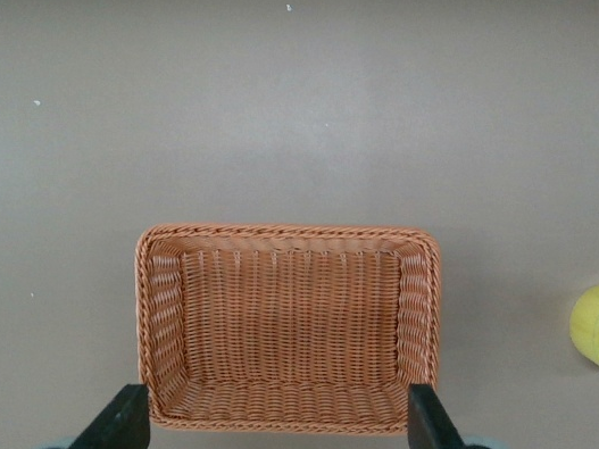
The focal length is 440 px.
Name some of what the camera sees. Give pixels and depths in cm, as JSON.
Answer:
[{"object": "brown basket", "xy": [286, 332], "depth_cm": 55.7}]

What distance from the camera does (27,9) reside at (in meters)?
0.542

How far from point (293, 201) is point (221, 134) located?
0.122 m

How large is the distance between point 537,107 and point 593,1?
0.138 metres

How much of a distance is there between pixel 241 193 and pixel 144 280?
0.503 ft

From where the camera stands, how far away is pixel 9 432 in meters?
0.591

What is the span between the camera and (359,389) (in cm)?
55.4

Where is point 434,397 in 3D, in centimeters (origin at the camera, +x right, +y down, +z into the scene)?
(4.3, 5.5, 13.7)

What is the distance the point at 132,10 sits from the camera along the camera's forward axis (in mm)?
537

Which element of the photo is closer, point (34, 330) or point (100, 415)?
point (100, 415)

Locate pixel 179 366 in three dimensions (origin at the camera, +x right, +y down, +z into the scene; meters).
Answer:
(-0.151, 0.178, 0.551)

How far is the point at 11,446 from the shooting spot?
59.2 centimetres

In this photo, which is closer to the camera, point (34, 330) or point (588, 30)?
point (588, 30)

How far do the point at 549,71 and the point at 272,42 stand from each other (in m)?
0.337

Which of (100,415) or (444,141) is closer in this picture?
(100,415)

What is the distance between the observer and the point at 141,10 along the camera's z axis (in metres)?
0.537

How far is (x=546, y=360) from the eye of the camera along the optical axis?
0.557 m

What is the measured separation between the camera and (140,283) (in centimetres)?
50.2
